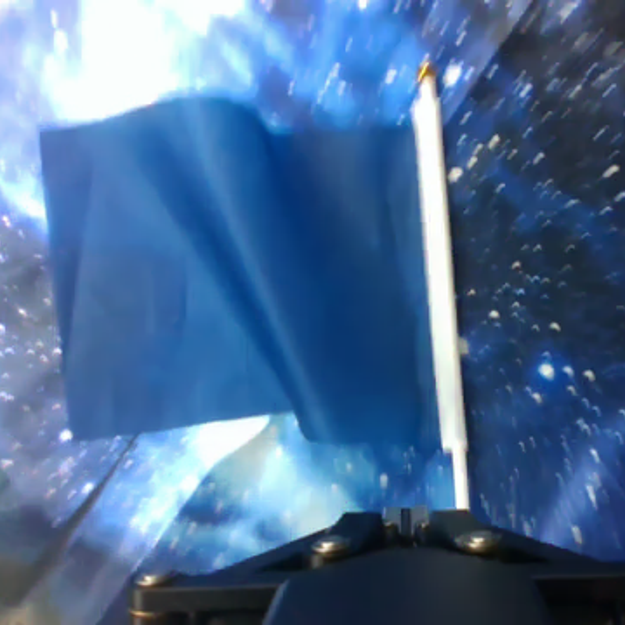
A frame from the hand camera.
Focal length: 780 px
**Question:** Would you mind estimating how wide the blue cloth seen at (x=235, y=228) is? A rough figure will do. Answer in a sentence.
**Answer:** It's about 16 cm across.

